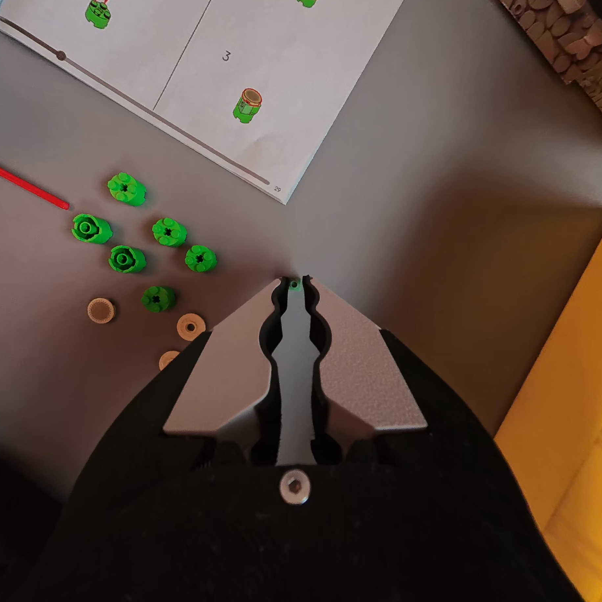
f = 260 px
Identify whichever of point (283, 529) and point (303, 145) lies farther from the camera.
Point (303, 145).
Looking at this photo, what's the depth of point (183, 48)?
15.5 cm.
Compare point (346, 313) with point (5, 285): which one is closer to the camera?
Point (346, 313).
